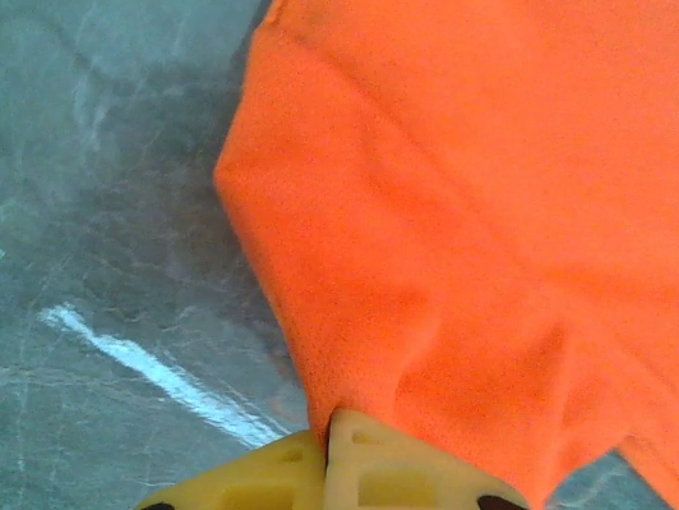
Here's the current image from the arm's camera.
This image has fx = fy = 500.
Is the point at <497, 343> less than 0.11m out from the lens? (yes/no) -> no
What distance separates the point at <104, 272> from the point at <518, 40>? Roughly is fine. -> The direct distance between the point at <104, 272> and the point at <518, 40> works out to 0.13m.
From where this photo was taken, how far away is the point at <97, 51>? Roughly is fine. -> The distance from the camera to the point at <97, 51> comes out to 0.12m.
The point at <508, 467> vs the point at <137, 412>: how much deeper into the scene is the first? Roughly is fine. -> Taking the point at <137, 412> as the reference, the point at <508, 467> is farther away by 0.03m.
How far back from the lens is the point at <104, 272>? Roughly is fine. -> The camera sees the point at <104, 272> at a depth of 0.13m.
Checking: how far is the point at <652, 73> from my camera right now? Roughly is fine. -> The camera is separated from the point at <652, 73> by 0.17m.
